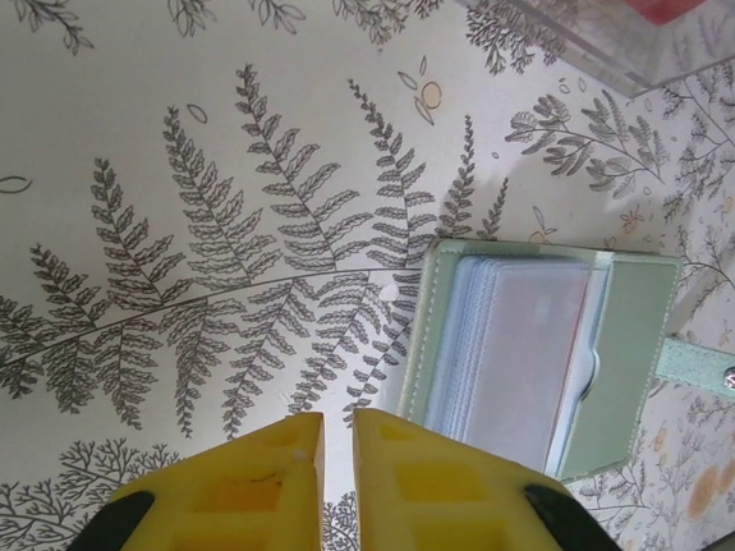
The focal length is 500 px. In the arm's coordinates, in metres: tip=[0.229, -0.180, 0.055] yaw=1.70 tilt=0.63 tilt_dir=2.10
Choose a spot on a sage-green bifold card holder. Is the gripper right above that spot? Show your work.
Sage-green bifold card holder: at (630, 287)
Where the gripper would land: (248, 358)
Gap right in the image ≈ 0.168 m
Gap up in the image ≈ -0.009 m, after correcting for the viewing angle (in raw pixels, the point is above the landing spot)
Image right, in the arm's axes = (cos(yaw), sin(yaw)) = (cos(1.70), sin(1.70)) = (-0.129, 0.992)
Image up, in the arm's axes = (-sin(yaw), cos(yaw)) = (-0.992, -0.129)
Move = gap right × image right + gap up × image up = 0.168 × (-0.129, 0.992) + (-0.009) × (-0.992, -0.129) = (-0.013, 0.168) m
Goal = tip + move = (0.229, -0.180) + (-0.013, 0.168) = (0.216, -0.012) m
Distance to move = √((-0.013)² + 0.168²) = 0.169 m
Lined up (within 0.02 m)? 0.169 ≥ 0.02, so no
